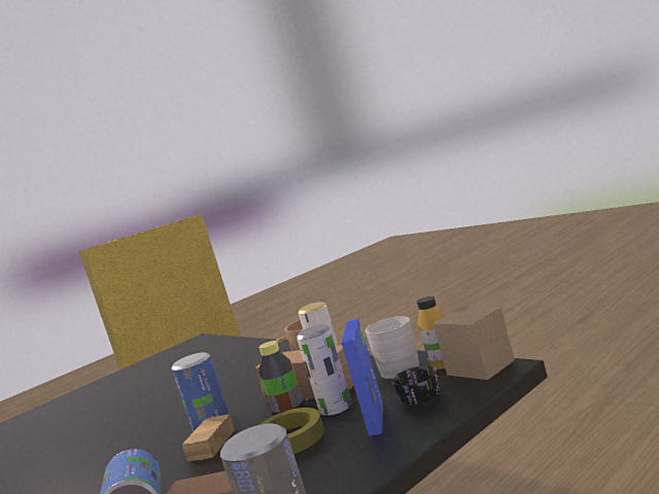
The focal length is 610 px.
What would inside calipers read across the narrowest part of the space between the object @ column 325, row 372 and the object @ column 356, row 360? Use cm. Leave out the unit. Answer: 3
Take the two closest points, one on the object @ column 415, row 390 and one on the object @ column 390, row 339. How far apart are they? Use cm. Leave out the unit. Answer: 5
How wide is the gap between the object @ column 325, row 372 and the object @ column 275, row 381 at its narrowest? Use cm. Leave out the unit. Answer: 4
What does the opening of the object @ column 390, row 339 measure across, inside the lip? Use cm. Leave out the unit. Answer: 7
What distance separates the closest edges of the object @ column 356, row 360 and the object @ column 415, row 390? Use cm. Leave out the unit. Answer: 2
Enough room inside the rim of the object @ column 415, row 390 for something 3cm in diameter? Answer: yep
